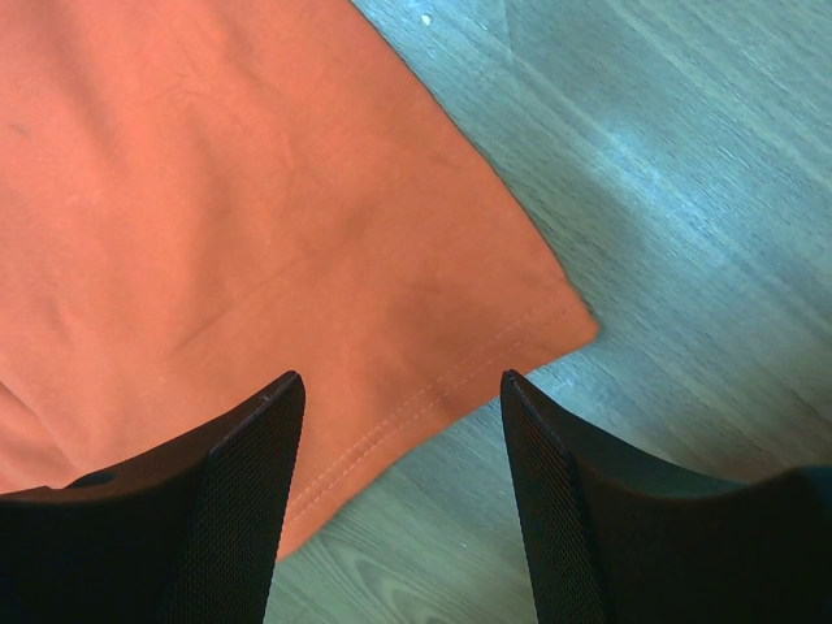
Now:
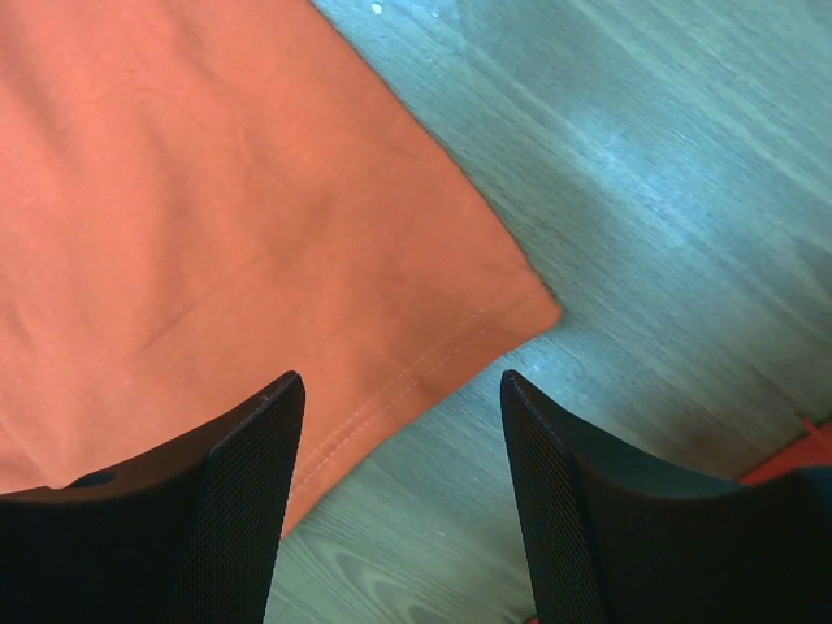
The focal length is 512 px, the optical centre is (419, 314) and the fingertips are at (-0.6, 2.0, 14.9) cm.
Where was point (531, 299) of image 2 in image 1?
[569, 313]
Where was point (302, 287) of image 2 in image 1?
[337, 293]
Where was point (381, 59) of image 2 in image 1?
[428, 69]
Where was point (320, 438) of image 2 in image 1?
[347, 444]
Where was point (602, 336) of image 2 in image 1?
[638, 353]
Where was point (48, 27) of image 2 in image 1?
[103, 32]
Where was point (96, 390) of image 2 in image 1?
[130, 387]
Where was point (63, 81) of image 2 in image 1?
[113, 83]
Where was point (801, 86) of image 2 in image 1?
out of view
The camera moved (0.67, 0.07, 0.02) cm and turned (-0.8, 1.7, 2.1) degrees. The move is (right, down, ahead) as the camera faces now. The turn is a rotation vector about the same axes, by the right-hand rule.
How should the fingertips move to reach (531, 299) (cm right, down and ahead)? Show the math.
Same point in image 1: (569, 313)
Lens distortion: small
With the camera's turn undone = (569, 313) rotated by (0.8, -1.7, -2.1) degrees = (552, 301)
Shift in x = 552 − 531 = 21 px
Pixels from centre = 552 − 419 = 133 px
Depth = (focal length × move right − pixels from centre × move ahead) / shift = (512 × 0.67 − 133 × 0.02) / 21 = (343.04 − 2.66) / 21 = 340.38 / 21 = 16.2 cm
Right of the camera = (x − centre x) × depth / focal length = (531 − 419) × 16.2 / 512 = 3.5 cm
Down from the camera = (y − centre y) × depth / focal length = (299 − 314) × 16.2 / 512 = -0.5 cm
From the fingertips = (right, down, depth) − fingertips = (3.5, -0.5, 16.2) − (-0.6, 2.0, 14.9) = (4.1, -2.5, 1.3) cm
Would the fingertips close on that exact spot? no
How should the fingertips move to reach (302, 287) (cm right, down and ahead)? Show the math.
Same point in image 1: (337, 293)
Lens distortion: small
With the camera's turn undone = (337, 293) rotated by (0.8, -1.7, -2.1) degrees = (320, 289)
Shift in x = 320 − 302 = 18 px
Pixels from centre = 320 − 419 = -99 px
Depth = (focal length × move right − pixels from centre × move ahead) / shift = (512 × 0.67 − (-99) × 0.02) / 18 = (343.04 − (-1.98)) / 18 = 345.02 / 18 = 19.2 cm
Right of the camera = (x − centre x) × depth / focal length = (302 − 419) × 19.2 / 512 = -4.4 cm
Down from the camera = (y − centre y) × depth / focal length = (287 − 314) × 19.2 / 512 = -1.0 cm
From the fingertips = (right, down, depth) − fingertips = (-4.4, -1.0, 19.2) − (-0.6, 2.0, 14.9) = (-3.8, -3.0, 4.3) cm
Would the fingertips close on that exact spot? no
